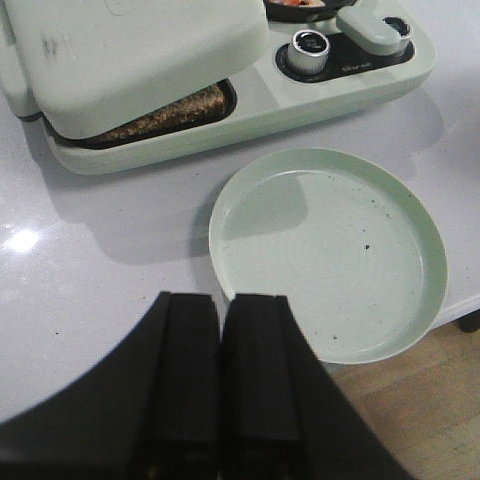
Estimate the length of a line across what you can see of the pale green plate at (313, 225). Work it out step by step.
Physical size ~ 18.2 cm
Opposite edges: (228, 182), (433, 318)
Apparent size = sqrt((433 - 228)**2 + (318 - 182)**2) = 246 px
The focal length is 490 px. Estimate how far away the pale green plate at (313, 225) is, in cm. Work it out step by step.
Depth = focal length * physical size / apparent size = 490 * 18.2 / 246 = 36.3 cm
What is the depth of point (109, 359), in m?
0.084
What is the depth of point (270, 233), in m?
0.388
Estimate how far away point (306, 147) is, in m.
0.417
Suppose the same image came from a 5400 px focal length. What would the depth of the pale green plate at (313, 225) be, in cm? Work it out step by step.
Depth = focal length * physical size / apparent size = 5400 * 18.2 / 246 = 399.5 cm
